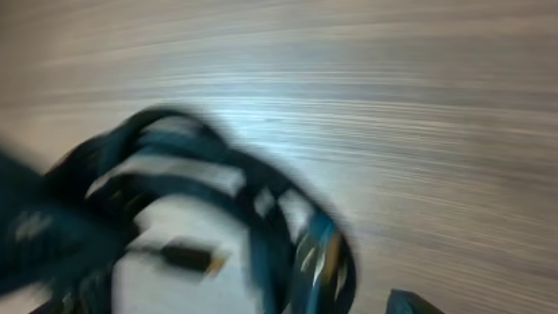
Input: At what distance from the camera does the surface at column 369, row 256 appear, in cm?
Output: 32.5 cm
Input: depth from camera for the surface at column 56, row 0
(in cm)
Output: 64.3 cm
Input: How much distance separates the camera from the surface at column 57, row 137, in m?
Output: 0.562 m
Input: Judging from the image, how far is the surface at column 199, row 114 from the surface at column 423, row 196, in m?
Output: 0.229 m
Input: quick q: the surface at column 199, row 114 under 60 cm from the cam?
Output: yes
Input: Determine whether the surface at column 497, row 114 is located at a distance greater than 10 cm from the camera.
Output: yes
